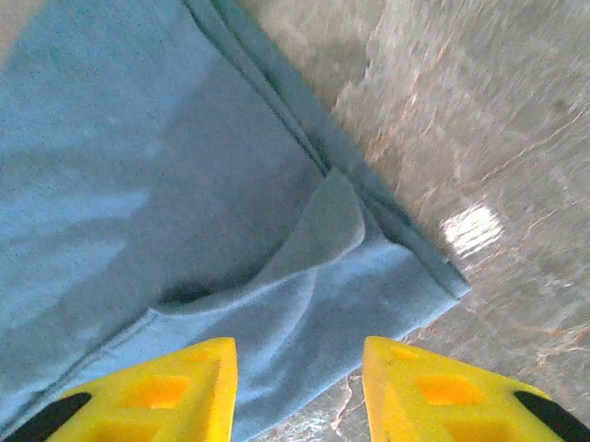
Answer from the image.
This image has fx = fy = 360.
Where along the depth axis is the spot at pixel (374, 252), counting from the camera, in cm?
Roughly 16.0 cm.

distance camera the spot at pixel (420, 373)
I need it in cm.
Roughly 7.1 cm.

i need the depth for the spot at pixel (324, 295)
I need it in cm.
Roughly 17.2 cm.

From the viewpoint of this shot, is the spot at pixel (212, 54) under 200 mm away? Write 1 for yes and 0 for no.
1

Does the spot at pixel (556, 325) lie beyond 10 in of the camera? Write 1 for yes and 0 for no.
0

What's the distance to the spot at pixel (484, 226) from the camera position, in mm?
Roughly 151 mm.

